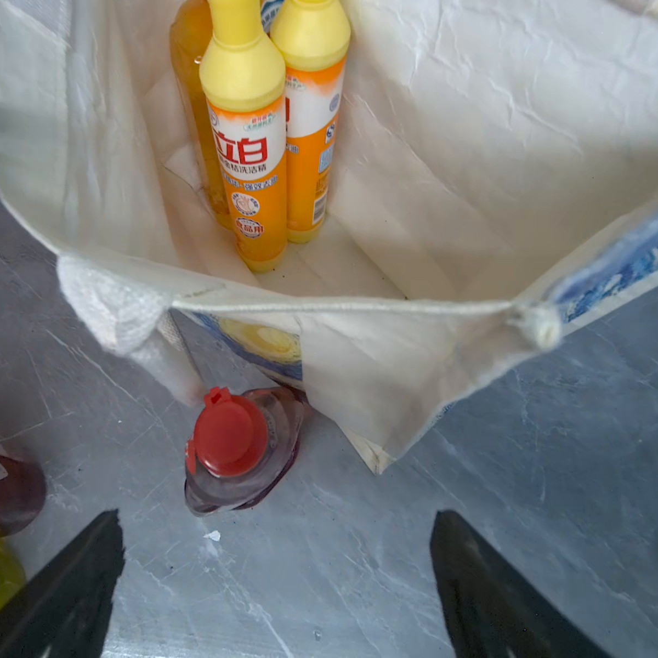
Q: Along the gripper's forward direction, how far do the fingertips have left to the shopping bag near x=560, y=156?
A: roughly 121mm
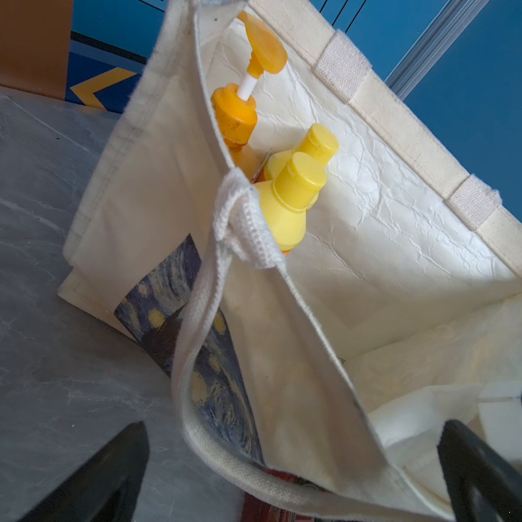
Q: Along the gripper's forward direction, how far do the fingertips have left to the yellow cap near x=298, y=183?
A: roughly 141mm
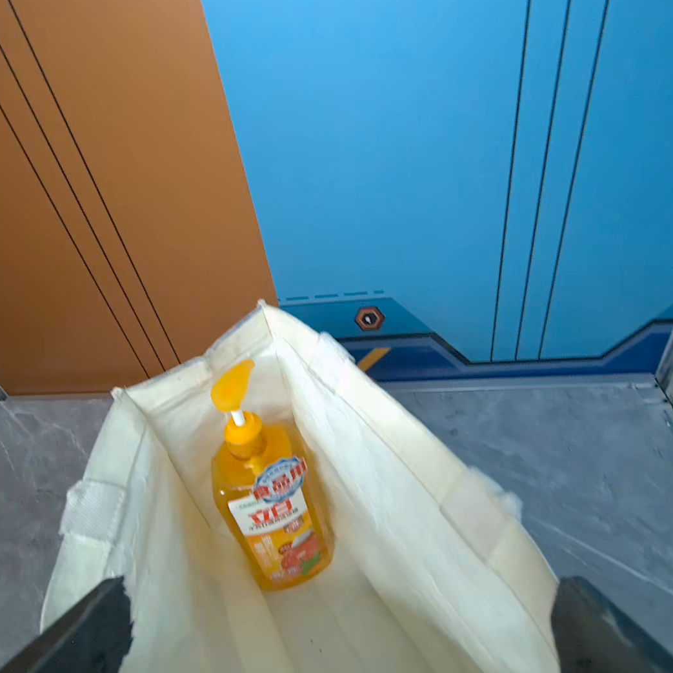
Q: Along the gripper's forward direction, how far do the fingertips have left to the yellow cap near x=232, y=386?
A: roughly 251mm
